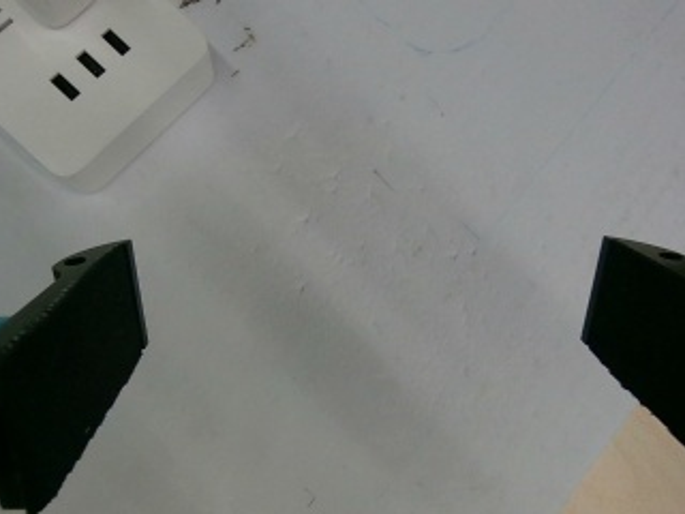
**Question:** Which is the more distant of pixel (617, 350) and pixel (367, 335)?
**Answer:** pixel (367, 335)

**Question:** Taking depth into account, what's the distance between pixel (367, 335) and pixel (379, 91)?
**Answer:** 124 mm

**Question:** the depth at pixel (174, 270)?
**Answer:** 212 mm

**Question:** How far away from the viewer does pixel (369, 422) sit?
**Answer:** 224 mm

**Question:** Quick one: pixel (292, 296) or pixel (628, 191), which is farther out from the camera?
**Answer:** pixel (628, 191)

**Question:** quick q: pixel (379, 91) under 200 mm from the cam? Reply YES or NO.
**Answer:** NO

